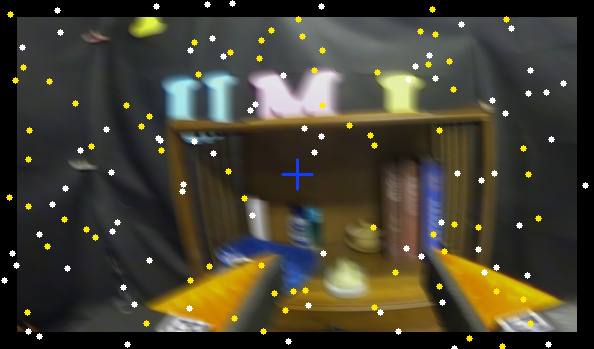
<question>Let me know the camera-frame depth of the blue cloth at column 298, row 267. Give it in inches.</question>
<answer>24</answer>
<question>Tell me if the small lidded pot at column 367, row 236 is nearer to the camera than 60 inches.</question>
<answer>Yes.</answer>
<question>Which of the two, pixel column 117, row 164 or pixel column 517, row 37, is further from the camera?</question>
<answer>pixel column 117, row 164</answer>
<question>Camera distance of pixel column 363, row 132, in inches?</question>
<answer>31</answer>
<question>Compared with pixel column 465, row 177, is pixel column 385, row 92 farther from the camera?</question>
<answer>Yes.</answer>
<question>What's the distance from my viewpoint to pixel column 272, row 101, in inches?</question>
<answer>45</answer>
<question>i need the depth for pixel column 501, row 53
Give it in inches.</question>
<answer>35</answer>
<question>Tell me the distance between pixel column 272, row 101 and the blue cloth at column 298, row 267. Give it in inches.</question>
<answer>31</answer>
